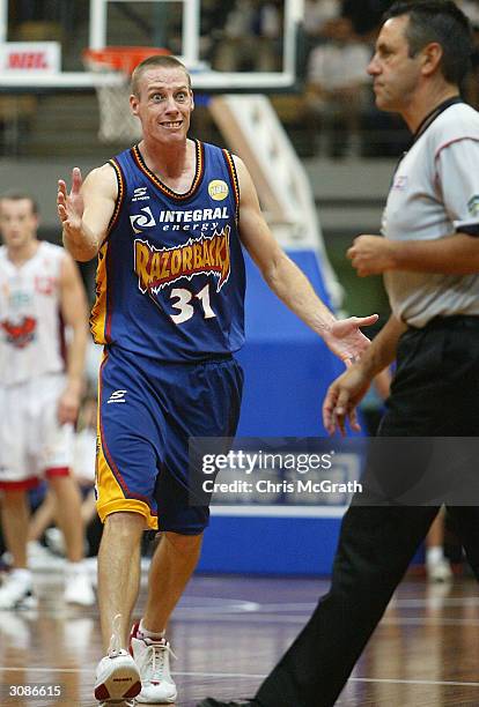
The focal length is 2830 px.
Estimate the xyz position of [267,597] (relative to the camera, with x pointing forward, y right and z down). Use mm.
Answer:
(18156, 182, 1567)

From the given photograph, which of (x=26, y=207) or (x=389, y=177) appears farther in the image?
(x=389, y=177)

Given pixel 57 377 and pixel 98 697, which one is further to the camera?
pixel 57 377

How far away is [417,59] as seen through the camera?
8469mm

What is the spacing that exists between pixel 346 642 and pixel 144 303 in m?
2.49

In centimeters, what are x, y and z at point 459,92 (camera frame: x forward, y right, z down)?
(872, 68, -80)

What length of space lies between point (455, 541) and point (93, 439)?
449cm

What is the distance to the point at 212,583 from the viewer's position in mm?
20062

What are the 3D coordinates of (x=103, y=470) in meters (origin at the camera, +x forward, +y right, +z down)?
(9.55, -0.46, 0.40)

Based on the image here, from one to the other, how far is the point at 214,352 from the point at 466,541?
2.22m

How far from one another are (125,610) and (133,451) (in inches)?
23.8

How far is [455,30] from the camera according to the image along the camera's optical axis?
852cm

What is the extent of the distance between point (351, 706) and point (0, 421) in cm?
853

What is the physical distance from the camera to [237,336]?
10.5m

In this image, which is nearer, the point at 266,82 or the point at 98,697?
the point at 98,697

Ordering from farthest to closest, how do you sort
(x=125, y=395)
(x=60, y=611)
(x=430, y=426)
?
(x=60, y=611) → (x=125, y=395) → (x=430, y=426)

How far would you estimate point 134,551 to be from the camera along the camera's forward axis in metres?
9.33

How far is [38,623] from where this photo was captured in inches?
599

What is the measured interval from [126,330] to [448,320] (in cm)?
221

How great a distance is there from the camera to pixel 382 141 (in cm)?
3981

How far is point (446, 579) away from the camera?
20.9 metres

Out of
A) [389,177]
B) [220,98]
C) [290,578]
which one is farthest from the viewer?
[389,177]

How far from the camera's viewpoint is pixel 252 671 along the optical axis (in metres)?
11.5
